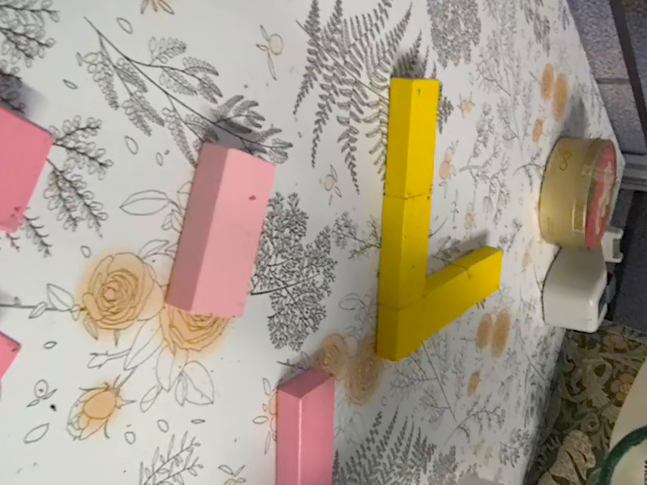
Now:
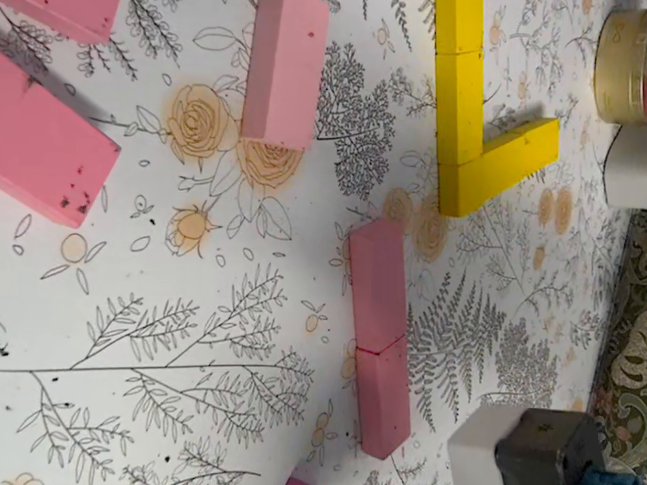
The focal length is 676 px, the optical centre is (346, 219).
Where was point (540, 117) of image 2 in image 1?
[484, 246]
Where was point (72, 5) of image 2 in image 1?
out of view
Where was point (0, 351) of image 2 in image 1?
out of view
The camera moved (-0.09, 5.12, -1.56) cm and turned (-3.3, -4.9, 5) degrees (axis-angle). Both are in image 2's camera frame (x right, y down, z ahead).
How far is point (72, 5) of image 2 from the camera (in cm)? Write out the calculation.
Same point in image 1: out of view, so can't triangulate
Depth by eye ≈ 19.8 cm
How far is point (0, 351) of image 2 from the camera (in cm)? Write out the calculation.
Same point in image 1: out of view, so can't triangulate
Depth by eye ≈ 20.9 cm
